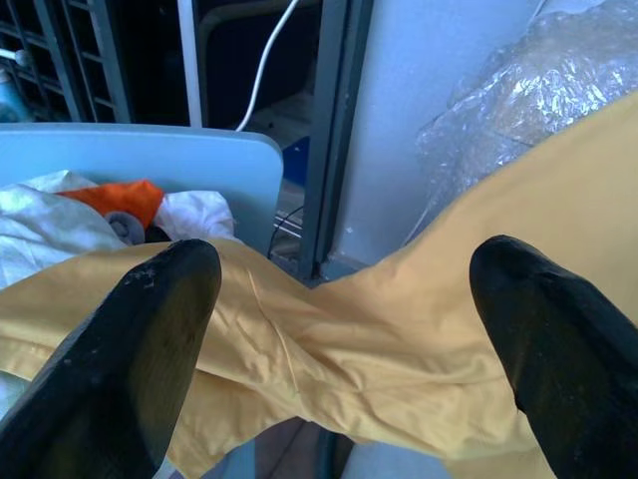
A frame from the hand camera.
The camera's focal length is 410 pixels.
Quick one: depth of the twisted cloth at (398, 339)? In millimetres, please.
The camera is 284 mm from the twisted cloth at (398, 339).
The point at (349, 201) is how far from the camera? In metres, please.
About 1.039 m from the camera.
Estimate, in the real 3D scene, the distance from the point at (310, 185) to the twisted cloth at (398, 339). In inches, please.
My estimate is 29.6 in.
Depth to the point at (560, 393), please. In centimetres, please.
The depth is 6.9 cm.
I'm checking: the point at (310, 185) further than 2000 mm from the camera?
no
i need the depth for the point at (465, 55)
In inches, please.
Depth: 29.4 in.
